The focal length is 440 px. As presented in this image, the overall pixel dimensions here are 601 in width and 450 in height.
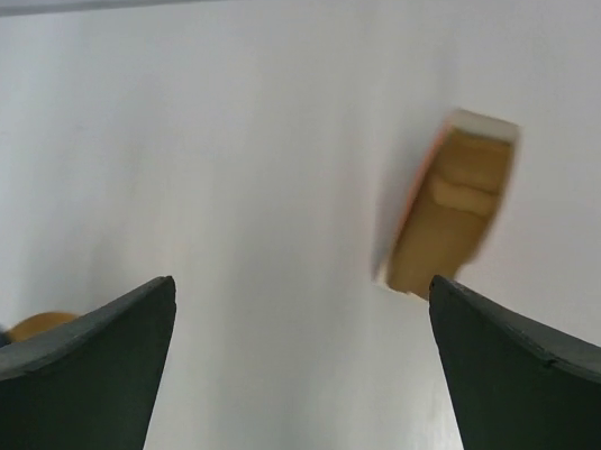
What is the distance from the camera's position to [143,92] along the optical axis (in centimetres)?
53.7

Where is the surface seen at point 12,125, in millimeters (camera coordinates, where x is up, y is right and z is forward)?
(127, -365, 559)

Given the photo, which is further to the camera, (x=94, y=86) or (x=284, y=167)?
(x=94, y=86)

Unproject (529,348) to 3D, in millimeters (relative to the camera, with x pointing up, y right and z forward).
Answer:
(-24, 44, 83)

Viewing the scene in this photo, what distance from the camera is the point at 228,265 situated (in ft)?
1.492

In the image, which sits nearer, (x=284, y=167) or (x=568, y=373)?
(x=568, y=373)

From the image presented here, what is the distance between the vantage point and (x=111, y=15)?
0.583 metres

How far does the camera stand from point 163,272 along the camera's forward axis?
46.5 centimetres

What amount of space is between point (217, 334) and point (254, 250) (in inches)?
3.63

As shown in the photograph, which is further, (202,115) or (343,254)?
(202,115)

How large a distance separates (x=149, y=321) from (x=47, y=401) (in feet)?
0.161

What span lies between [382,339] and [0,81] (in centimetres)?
58.7

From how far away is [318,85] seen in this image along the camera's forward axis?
0.498m

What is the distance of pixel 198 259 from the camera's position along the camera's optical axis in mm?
462

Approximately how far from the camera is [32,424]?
0.071 m

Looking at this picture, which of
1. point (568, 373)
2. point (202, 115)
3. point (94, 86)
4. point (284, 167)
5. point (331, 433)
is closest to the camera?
point (568, 373)

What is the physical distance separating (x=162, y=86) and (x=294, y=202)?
228mm

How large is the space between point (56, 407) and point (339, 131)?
42.9 centimetres

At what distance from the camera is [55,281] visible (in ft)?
1.589

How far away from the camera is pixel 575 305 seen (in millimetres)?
387

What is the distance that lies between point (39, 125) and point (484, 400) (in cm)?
60.5

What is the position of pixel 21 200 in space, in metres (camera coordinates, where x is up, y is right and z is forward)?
(0.029, -0.333, 0.523)

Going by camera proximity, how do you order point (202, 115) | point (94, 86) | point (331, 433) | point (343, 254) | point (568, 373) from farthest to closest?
point (94, 86) > point (202, 115) > point (343, 254) > point (331, 433) > point (568, 373)
